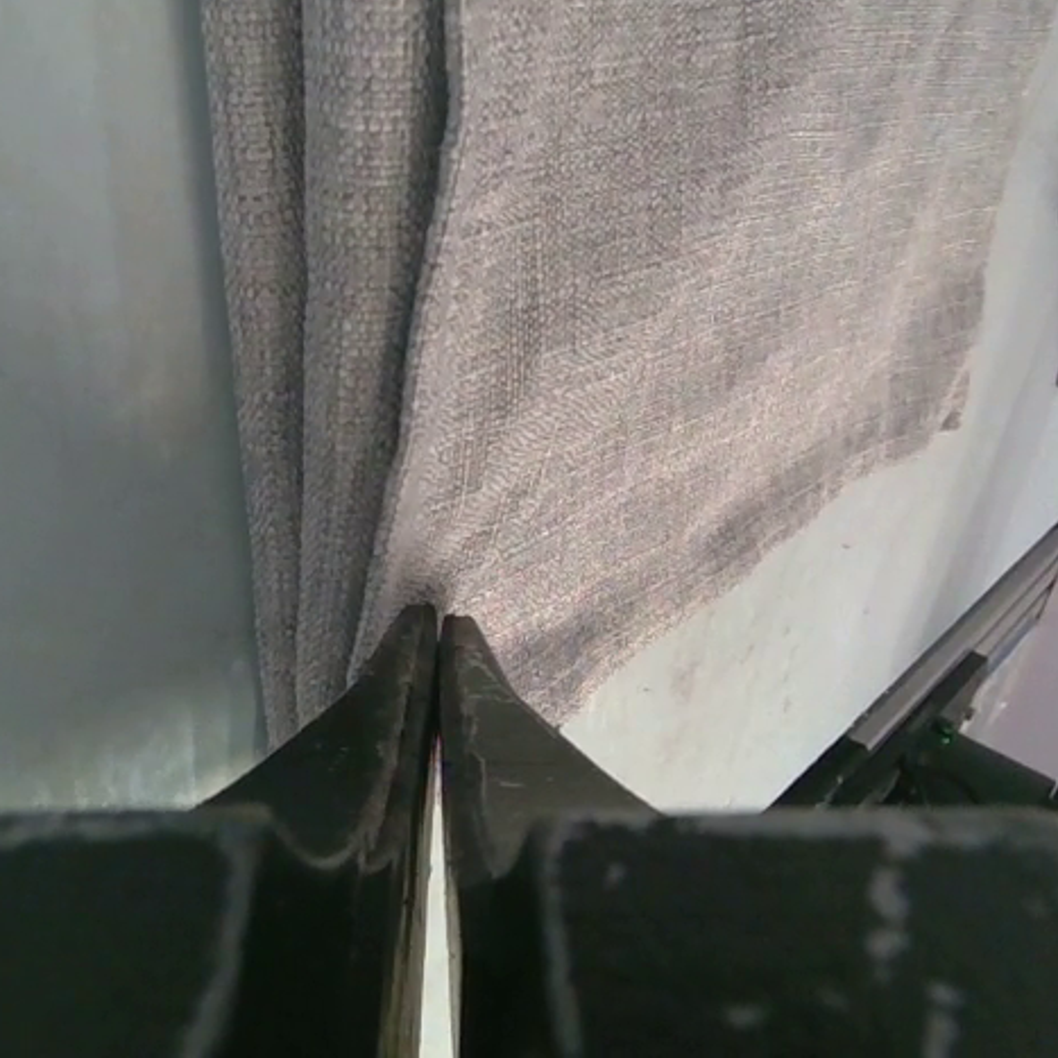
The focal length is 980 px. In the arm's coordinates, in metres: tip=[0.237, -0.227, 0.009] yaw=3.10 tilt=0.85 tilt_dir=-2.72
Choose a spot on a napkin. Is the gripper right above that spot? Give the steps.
Napkin: pixel (701, 266)
Spot straight below the gripper: (420, 627)
Gap right in the picture ~ 0.068 m
Gap up in the picture ~ 0.042 m
Picture right, in the arm's axes = (cos(yaw), sin(yaw)) = (cos(3.10), sin(3.10)) = (-0.999, 0.042)
Picture up, in the arm's axes = (-sin(yaw), cos(yaw)) = (-0.042, -0.999)
Move = gap right * picture right + gap up * picture up = 0.068 * (-0.999, 0.042) + 0.042 * (-0.042, -0.999) = (-0.070, -0.039) m
New position = tip + move = (0.237, -0.227) + (-0.070, -0.039) = (0.167, -0.266) m
Distance to move = sqrt((-0.070)**2 + (-0.039)**2) = 0.080 m
Lined up (within 0.02 m)? 0.080 >= 0.02, so no
